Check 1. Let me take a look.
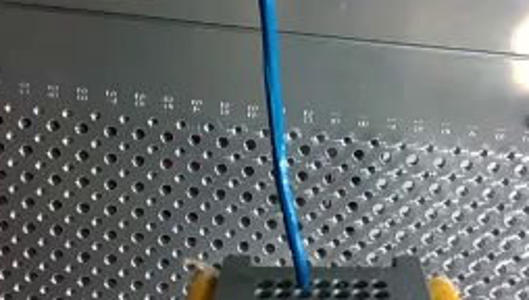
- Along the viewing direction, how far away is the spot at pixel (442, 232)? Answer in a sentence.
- That's 46.4 centimetres.
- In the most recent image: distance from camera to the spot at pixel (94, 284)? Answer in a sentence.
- The spot at pixel (94, 284) sits about 49.2 centimetres away.
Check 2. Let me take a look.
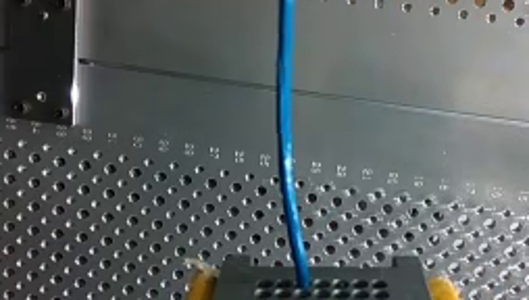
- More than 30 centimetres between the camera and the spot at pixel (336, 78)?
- yes
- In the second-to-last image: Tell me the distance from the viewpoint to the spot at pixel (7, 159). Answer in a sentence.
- The depth is 47.3 centimetres.
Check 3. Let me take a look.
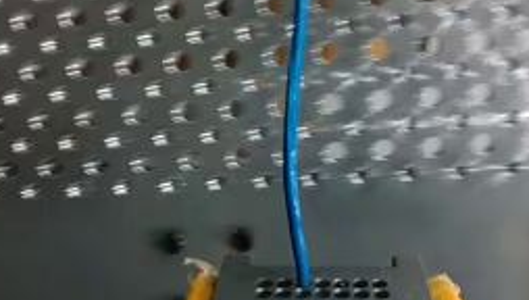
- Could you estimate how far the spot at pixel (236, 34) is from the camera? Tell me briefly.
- Around 25.7 centimetres.
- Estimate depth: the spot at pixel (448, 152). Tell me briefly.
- About 24.9 centimetres.
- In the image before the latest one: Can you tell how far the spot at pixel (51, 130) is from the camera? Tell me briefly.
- Estimated at 50.6 centimetres.
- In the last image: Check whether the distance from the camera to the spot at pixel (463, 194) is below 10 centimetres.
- no
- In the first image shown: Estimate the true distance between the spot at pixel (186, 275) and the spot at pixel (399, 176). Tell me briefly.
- 18.0 centimetres
